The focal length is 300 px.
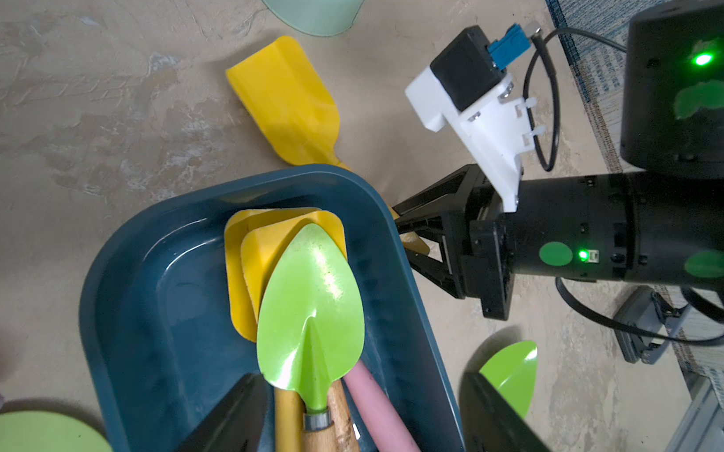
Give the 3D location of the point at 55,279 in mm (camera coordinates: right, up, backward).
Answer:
(-175, -28, -171)

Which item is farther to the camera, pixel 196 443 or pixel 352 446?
pixel 352 446

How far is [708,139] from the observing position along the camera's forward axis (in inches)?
4.19

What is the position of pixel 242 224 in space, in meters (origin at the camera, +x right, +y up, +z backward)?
(-0.073, 0.001, -0.182)

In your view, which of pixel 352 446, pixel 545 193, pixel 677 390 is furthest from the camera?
pixel 677 390

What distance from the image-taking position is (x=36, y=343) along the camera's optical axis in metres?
0.164

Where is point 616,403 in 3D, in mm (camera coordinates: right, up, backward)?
(313, -204, -365)

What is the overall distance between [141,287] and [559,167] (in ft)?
1.506

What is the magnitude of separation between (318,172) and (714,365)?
675 millimetres

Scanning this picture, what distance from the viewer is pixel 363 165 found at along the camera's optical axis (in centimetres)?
26.4

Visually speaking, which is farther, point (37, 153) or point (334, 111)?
point (334, 111)

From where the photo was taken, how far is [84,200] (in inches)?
7.12

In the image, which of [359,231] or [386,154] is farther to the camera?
[386,154]

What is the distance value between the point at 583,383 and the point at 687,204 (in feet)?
1.002

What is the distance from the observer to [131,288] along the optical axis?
16.5 cm

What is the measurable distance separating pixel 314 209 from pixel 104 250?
106 mm

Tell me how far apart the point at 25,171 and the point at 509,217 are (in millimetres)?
281

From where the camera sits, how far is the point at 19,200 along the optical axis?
0.169m

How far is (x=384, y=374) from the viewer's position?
238mm

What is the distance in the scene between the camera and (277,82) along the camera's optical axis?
236mm

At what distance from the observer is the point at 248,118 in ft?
0.749

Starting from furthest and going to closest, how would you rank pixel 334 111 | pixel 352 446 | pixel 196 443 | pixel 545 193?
pixel 334 111 → pixel 352 446 → pixel 545 193 → pixel 196 443

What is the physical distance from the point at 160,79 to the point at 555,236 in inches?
10.65
